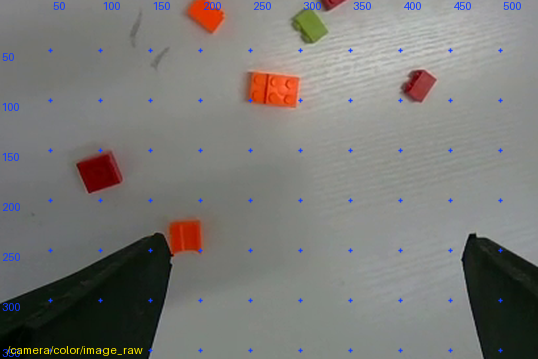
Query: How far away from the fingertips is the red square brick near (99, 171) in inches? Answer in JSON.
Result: {"value_in": 6.1}
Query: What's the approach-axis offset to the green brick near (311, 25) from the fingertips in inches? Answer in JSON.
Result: {"value_in": 6.0}
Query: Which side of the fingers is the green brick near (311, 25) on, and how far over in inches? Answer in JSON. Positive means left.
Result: {"left_in": 0.2}
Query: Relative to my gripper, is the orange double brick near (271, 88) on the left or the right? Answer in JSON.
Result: {"value": "left"}
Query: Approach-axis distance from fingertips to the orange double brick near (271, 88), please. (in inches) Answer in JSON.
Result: {"value_in": 4.9}
